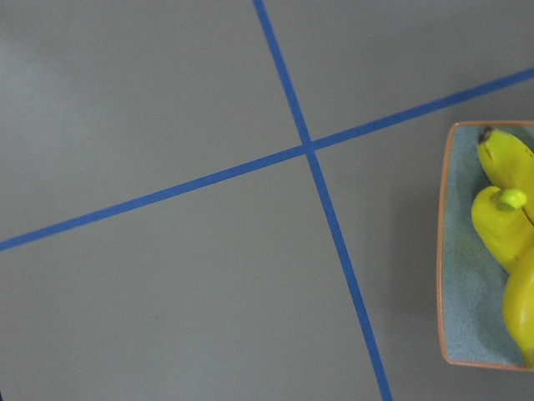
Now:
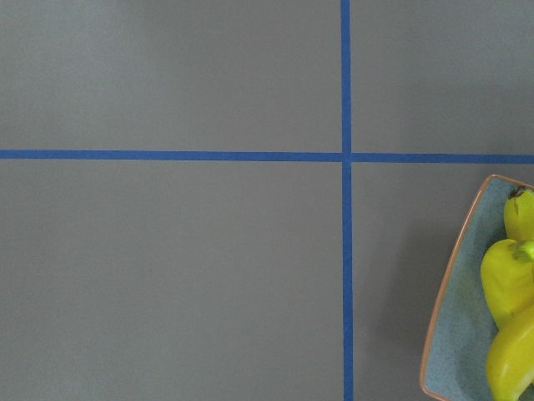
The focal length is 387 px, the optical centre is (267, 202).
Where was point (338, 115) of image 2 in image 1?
[286, 108]
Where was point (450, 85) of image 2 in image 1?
[390, 37]
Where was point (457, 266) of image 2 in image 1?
[447, 228]
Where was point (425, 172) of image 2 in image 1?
[391, 136]
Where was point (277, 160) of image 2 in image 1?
[241, 174]
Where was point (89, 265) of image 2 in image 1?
[99, 332]
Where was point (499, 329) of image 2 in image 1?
[509, 274]
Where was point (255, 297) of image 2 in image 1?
[264, 313]
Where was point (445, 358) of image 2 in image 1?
[462, 322]
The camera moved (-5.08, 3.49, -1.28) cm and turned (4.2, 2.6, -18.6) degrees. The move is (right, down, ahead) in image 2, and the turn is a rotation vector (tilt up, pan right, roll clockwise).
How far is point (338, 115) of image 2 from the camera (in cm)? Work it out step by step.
Match in image 1: (286, 108)
Lens distortion: small
With the camera's turn undone = (286, 108) rotated by (-4.2, -2.6, 18.6) degrees = (293, 145)
Parallax in x = 293 − 338 = -45 px
Pixels from centre = 293 − 267 = 26 px
Depth = (focal length × move right − pixels from centre × move ahead) / parallax = (387 × (-5.08) − 26 × (-1.28)) / (-45) = (-1965.96 − (-33.28)) / (-45) = -1932.68 / (-45) = 42.9 cm
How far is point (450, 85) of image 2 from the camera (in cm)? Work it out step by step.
Match in image 1: (390, 37)
Lens distortion: small
With the camera's turn undone = (390, 37) rotated by (-4.2, -2.6, 18.6) degrees = (408, 114)
Parallax in x = 408 − 450 = -42 px
Pixels from centre = 408 − 267 = 141 px
Depth = (focal length × move right − pixels from centre × move ahead) / parallax = (387 × (-5.08) − 141 × (-1.28)) / (-42) = (-1965.96 − (-180.48)) / (-42) = -1785.48 / (-42) = 42.5 cm
